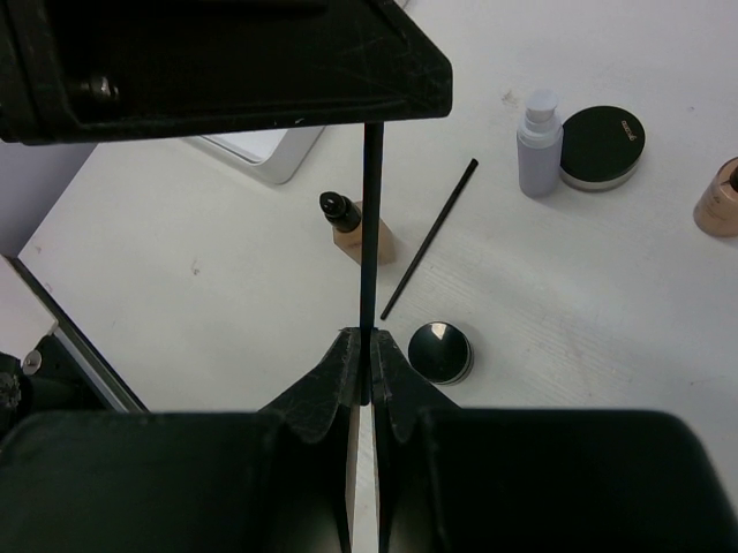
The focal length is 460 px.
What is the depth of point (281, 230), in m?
0.456
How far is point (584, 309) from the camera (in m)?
0.335
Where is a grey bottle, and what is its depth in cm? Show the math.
Pixel: (539, 143)
Edges: (517, 144), (562, 144)
Span in pixels = 562 - 517 = 45 px
Real span ≈ 2.9 cm
Depth = focal length × real span / span in pixels = 460 × 2.9 / 45 = 29.6 cm
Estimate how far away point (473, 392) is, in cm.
34.6
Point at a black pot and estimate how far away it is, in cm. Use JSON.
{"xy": [438, 351], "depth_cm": 33.2}
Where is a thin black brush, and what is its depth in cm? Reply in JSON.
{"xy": [371, 230], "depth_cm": 13.7}
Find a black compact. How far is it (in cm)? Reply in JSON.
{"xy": [600, 145], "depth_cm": 34.1}
